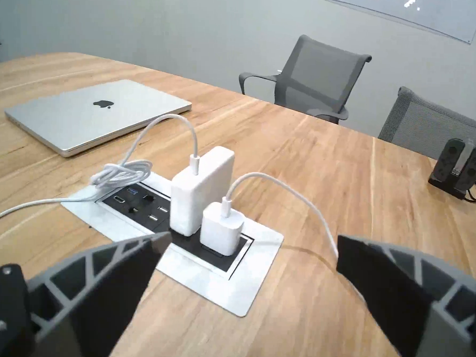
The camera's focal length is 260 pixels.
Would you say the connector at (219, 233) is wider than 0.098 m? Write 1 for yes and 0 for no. 0
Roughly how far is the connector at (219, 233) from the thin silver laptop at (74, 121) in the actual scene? 0.346 m
